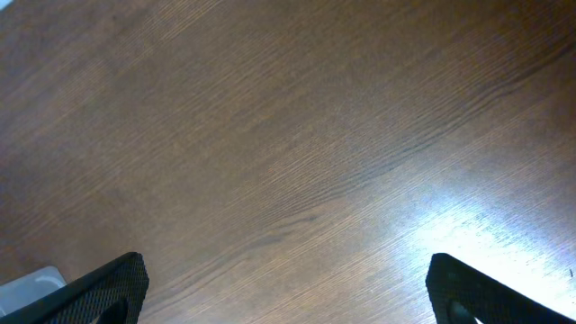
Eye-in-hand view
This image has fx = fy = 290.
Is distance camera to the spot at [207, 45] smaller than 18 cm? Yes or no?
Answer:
No
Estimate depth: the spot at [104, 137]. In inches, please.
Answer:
14.3
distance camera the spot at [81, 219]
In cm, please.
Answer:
37.4
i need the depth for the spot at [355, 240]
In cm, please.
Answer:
35.5
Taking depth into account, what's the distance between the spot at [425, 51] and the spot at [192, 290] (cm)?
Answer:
40.6
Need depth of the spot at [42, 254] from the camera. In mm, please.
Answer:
381
